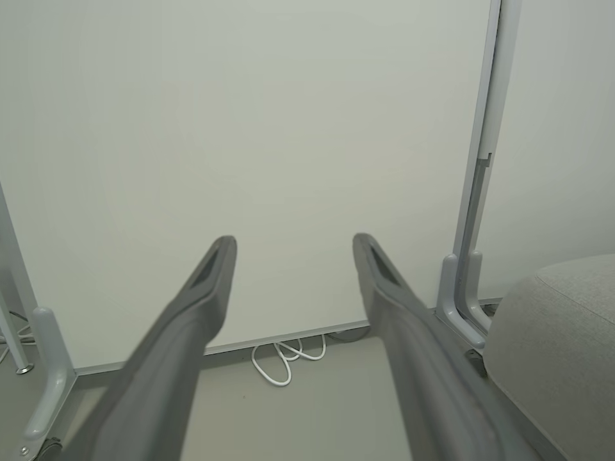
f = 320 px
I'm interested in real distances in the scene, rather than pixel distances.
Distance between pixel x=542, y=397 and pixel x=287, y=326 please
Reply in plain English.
Roughly 51.5 cm.
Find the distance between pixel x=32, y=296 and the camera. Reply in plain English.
The camera is 60.8 cm from pixel x=32, y=296.
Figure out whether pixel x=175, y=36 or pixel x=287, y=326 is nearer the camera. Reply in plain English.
I'd say pixel x=175, y=36.
